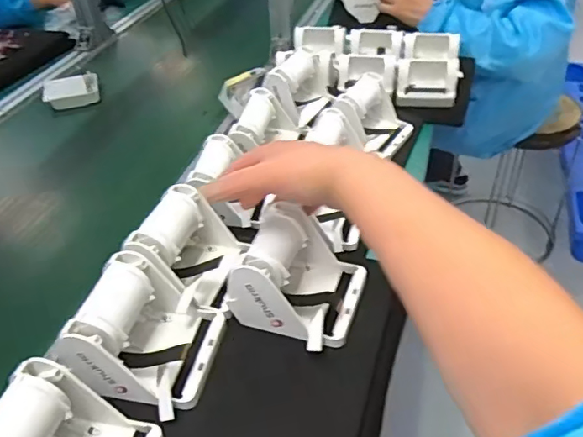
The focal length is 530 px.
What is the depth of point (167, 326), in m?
0.382
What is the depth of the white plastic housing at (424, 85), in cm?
86.4
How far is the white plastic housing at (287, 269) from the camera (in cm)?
46.3
